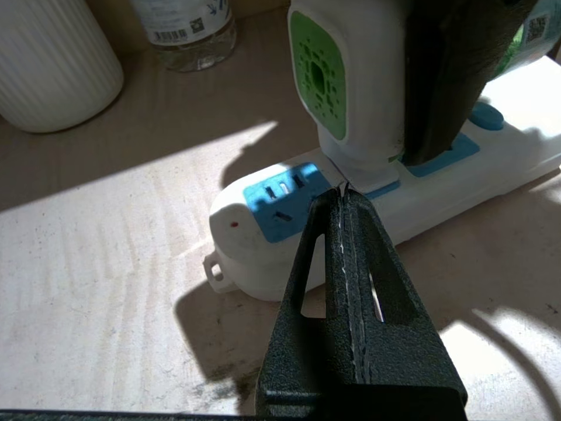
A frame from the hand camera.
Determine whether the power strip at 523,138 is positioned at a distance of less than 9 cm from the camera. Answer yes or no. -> no
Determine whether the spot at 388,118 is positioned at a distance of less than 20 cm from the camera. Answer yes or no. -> yes
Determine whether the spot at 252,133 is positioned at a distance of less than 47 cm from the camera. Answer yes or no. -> yes
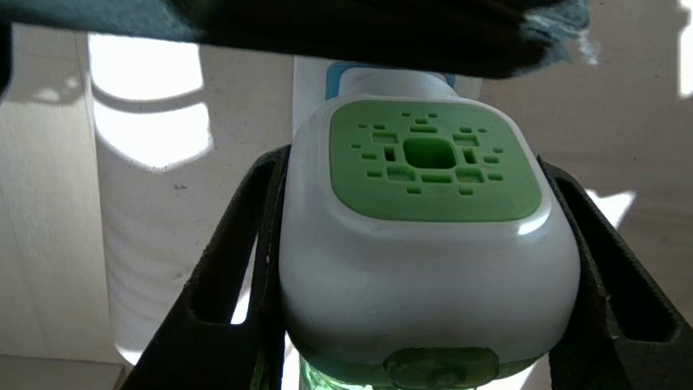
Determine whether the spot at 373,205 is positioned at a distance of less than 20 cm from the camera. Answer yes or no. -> yes
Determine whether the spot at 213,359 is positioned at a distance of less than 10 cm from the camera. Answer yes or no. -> yes
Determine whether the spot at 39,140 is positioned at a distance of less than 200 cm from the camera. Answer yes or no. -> yes
